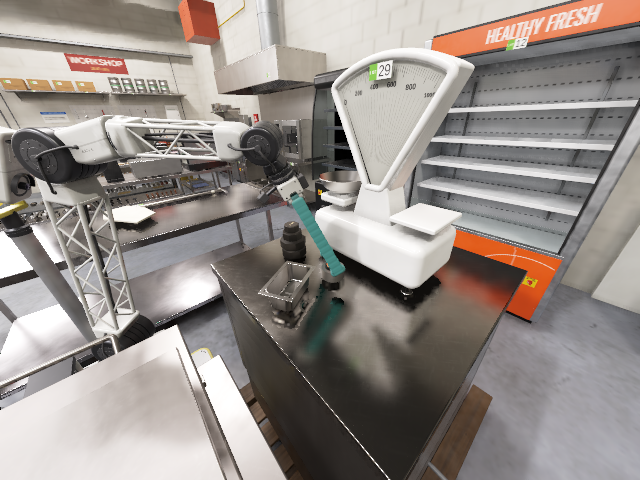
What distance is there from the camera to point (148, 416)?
461 millimetres

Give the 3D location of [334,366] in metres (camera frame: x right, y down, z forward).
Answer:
(0.033, 0.287, 0.524)

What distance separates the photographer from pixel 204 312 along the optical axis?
2.119 meters

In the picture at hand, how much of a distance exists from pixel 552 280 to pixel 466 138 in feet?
4.231

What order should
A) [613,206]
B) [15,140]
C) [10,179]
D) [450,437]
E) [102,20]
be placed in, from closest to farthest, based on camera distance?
[15,140] → [10,179] → [450,437] → [613,206] → [102,20]

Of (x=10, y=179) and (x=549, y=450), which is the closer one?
(x=10, y=179)

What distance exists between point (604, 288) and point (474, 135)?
1775 millimetres

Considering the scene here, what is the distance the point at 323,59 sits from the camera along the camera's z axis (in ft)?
11.500

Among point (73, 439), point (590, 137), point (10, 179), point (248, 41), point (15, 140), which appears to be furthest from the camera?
point (248, 41)

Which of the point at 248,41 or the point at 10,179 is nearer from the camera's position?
the point at 10,179

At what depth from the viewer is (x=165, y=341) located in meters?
0.660

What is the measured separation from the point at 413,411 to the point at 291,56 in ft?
13.101

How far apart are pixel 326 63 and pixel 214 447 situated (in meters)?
4.422

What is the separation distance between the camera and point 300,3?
140.10 inches

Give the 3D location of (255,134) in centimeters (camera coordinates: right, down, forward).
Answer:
(-14.4, -23.6, 51.6)

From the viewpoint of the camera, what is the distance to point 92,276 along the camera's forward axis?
2.676 m

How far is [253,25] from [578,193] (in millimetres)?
5795

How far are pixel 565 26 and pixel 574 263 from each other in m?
1.999

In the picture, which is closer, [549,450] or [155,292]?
[549,450]

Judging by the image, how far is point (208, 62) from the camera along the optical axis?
6531 mm

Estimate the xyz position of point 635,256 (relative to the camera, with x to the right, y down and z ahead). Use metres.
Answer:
(2.534, 0.132, 1.856)

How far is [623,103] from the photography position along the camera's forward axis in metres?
1.320

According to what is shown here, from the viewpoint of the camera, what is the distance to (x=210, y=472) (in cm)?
38.5
